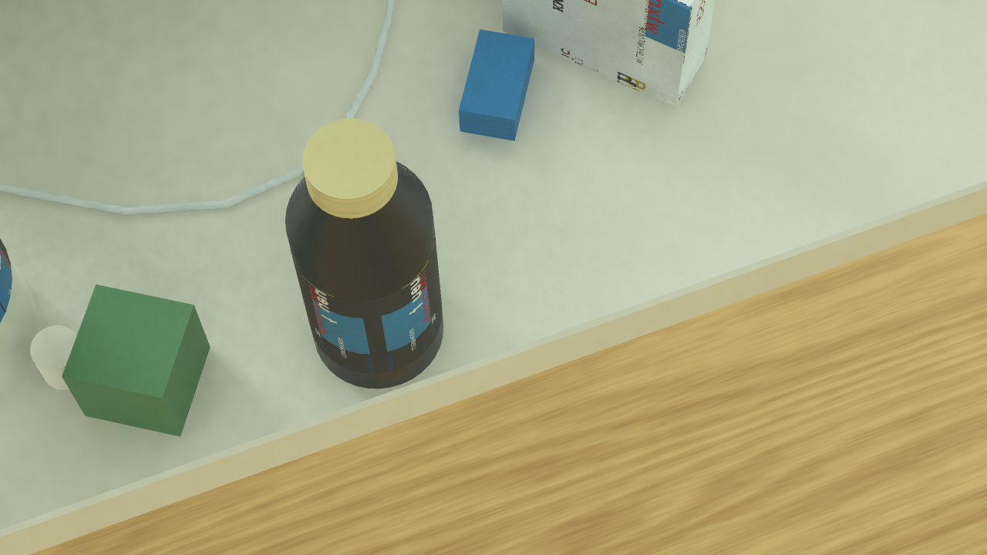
Query: what depth is the bottle at [365, 257] at
A. 0.315 meters
B. 0.169 meters
C. 0.588 meters
Result: C.
Query: How much is the distance from the bottle at [365, 257] to the spot at [442, 408]?
A. 1.383 meters
B. 0.889 meters
Result: B.
Query: What's the camera depth reading for the block at [496, 85]?
A. 0.716 meters
B. 0.343 meters
Result: A.
Query: Is the cap at [52, 353] nearer the camera than the spot at [442, 408] is?
A. No
B. Yes
Result: B.
Query: I'm checking: the cube at [137, 360] further than 1.2 meters from the camera?
A. No
B. Yes
Result: A.
Query: How far is the spot at [381, 231] from where the picture was taken?
A. 0.274 meters
B. 0.584 meters
Result: B.
Query: Looking at this photo, is the spot at [302, 437] or the spot at [709, 412] farther from where the picture was taken?
A. the spot at [302, 437]
B. the spot at [709, 412]
Result: B.
